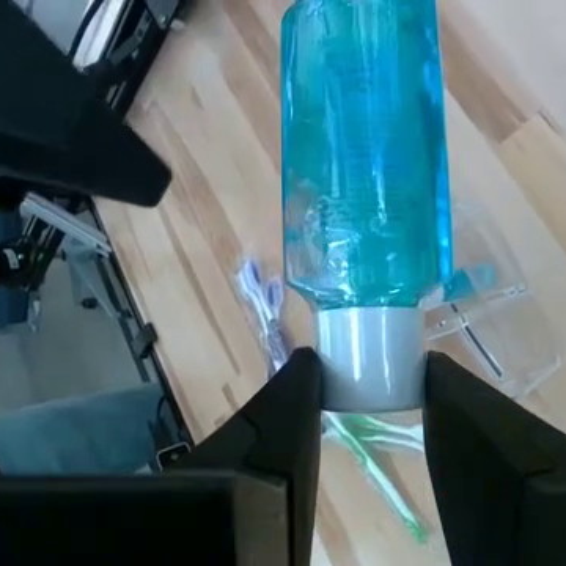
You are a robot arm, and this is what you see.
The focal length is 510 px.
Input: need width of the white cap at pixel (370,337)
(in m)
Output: 0.020
